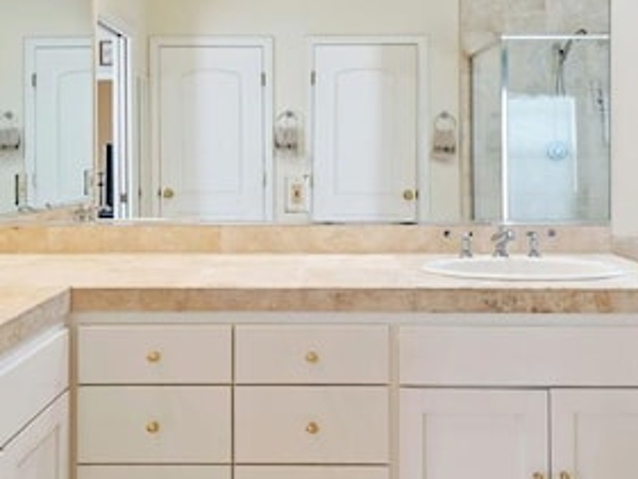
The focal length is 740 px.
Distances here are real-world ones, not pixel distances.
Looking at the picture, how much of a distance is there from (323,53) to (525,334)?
1110 millimetres

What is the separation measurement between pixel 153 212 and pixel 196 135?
0.30 meters

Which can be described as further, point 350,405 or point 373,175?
point 373,175

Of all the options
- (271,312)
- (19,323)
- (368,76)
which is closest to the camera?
(19,323)

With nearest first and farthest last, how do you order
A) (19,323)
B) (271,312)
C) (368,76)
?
1. (19,323)
2. (271,312)
3. (368,76)

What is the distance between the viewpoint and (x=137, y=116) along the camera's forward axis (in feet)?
8.06

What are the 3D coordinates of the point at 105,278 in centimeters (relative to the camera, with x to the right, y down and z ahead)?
(-59, 10, 206)

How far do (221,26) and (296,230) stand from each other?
73 centimetres

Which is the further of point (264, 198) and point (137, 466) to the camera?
point (264, 198)

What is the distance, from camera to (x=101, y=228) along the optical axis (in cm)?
255

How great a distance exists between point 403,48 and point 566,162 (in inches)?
25.7

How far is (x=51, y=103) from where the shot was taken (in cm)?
251

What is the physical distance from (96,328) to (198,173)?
71 cm

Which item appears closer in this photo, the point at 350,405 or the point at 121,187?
the point at 350,405

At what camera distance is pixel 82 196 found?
8.34 feet

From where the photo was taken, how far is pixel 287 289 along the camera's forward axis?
193 cm

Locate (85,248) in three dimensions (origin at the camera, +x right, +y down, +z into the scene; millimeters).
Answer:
(-804, 26, 2562)

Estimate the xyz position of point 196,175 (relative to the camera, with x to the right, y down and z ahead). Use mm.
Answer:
(-410, -217, 2473)

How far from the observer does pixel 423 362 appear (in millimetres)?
1958

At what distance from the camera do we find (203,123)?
2438 mm

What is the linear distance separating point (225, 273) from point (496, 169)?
962 millimetres

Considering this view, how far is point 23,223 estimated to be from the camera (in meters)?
2.55

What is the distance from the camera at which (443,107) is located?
2.42 m
